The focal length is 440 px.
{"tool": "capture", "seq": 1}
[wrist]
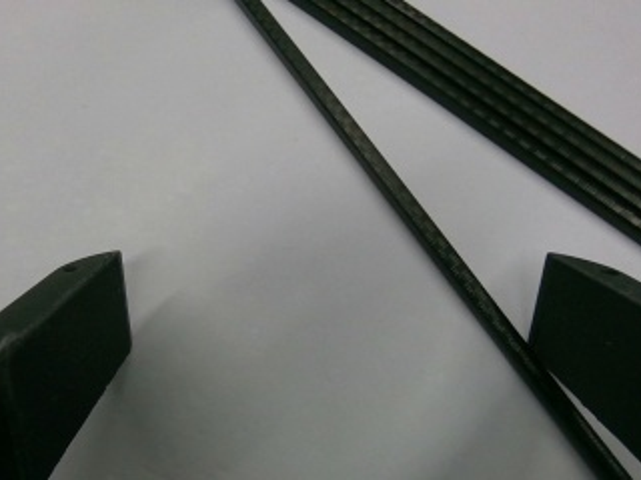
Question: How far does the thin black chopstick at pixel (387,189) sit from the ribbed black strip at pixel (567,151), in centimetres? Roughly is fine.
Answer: Close to 5 centimeters.

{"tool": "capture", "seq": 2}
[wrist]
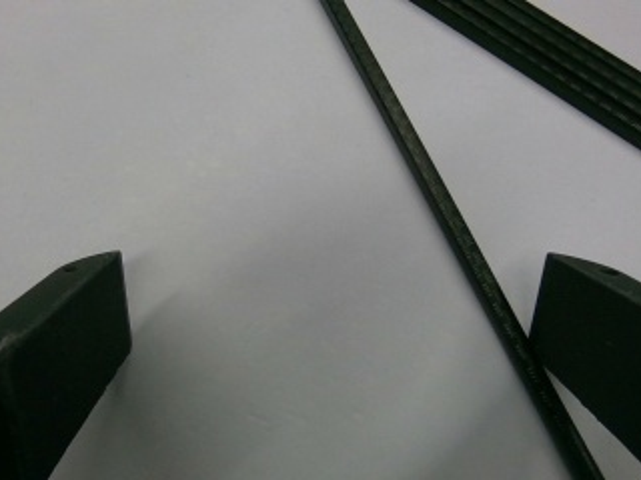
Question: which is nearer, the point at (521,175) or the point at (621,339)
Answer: The point at (621,339) is closer.

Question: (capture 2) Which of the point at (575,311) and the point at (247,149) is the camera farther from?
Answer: Probably the point at (247,149).

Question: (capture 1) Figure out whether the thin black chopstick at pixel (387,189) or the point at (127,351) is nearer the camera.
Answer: The closer one is the point at (127,351).

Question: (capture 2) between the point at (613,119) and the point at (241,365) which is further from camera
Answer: The farther one is the point at (613,119).

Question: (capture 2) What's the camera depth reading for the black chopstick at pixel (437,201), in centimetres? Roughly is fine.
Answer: 11 centimeters, roughly.

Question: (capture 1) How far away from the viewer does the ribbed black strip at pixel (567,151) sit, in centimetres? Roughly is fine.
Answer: The depth is 12 centimeters.

